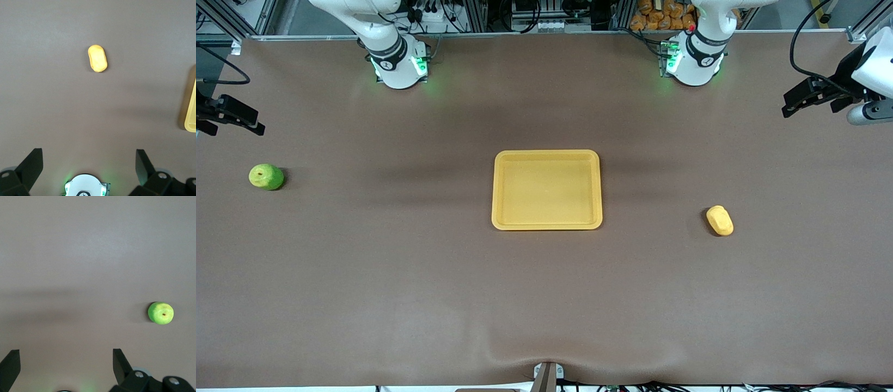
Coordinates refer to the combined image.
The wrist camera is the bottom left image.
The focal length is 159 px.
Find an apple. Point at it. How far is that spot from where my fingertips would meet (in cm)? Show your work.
Where the fingertips would meet: pixel (66, 352), depth ~ 16.4 cm
Apple: pixel (160, 313), depth ~ 54.3 cm
Forward = object depth - fingertip depth = 54.3 - 16.4 = 37.9 cm
Right of the fingertips ~ 30.0 cm
Down from the fingertips ~ 0.5 cm
Total distance = sqrt(forward**2 + right**2 + down**2) = sqrt(37.9**2 + 30.0**2 + 0.5**2) = 48.3 cm
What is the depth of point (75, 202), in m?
0.54
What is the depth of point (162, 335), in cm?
62.5
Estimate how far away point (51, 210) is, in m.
0.55
